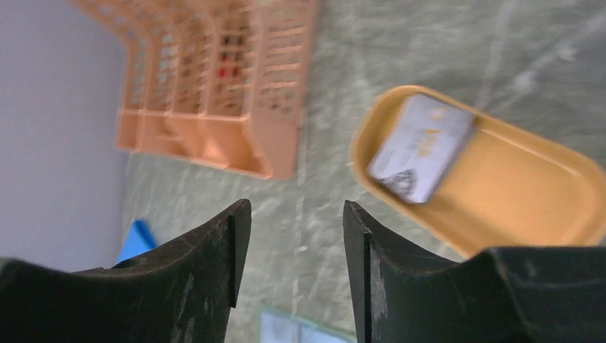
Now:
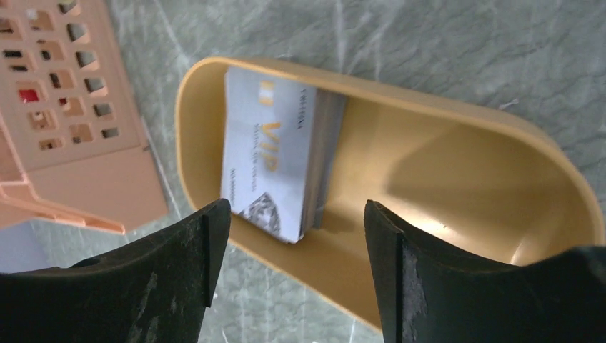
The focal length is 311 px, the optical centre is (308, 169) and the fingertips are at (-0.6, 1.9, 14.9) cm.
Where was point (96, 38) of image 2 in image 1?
[303, 50]
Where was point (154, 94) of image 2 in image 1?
[324, 97]
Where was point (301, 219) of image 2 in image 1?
[427, 191]
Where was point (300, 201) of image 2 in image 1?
[432, 179]
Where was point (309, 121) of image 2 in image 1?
[460, 134]
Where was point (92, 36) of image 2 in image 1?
[302, 48]
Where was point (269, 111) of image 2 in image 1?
[433, 123]
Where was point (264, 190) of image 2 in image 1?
[410, 167]
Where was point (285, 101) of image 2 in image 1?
[448, 120]
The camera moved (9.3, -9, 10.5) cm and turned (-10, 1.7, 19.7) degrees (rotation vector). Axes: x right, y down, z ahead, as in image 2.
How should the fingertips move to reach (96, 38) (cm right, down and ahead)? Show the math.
In image 1: (303, 50)
Lens distortion: small
Corrected for the turn = (303, 50) rotated by (10, -1.7, -19.7) degrees = (240, -5)
Shift in x = 240 - 96 = 144 px
Pixels from centre = 240 - 308 = -68 px
Depth = (focal length * move right - pixels from centre * move ahead) / shift = (311 * 9.3 - (-68) * 10.5) / 144 = (2892.3 - (-714)) / 144 = 3606.3 / 144 = 25.0 cm
Right of the camera: about -17.3 cm
Down from the camera: about -10.7 cm
Offset = (right, down, depth) - fingertips = (-17.3, -10.7, 25.0) - (-0.6, 1.9, 14.9) = (-16.7, -12.6, 10.1) cm
Would closing now pinch that exact spot? no
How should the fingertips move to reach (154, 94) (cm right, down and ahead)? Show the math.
In image 1: (324, 97)
Lens distortion: small
Corrected for the turn = (324, 97) rotated by (10, -1.7, -19.7) degrees = (279, 38)
Shift in x = 279 - 154 = 125 px
Pixels from centre = 279 - 308 = -29 px
Depth = (focal length * move right - pixels from centre * move ahead) / shift = (311 * 9.3 - (-29) * 10.5) / 125 = (2892.3 - (-304.5)) / 125 = 3196.8 / 125 = 25.6 cm
Right of the camera = (x - centre x) * depth / focal length = (154 - 308) * 25.6 / 311 = -12.7 cm
Down from the camera = (y - centre y) * depth / focal length = (94 - 169) * 25.6 / 311 = -6.2 cm
Offset = (right, down, depth) - fingertips = (-12.7, -6.2, 25.6) - (-0.6, 1.9, 14.9) = (-12.1, -8.1, 10.7) cm
Would closing now pinch that exact spot? no
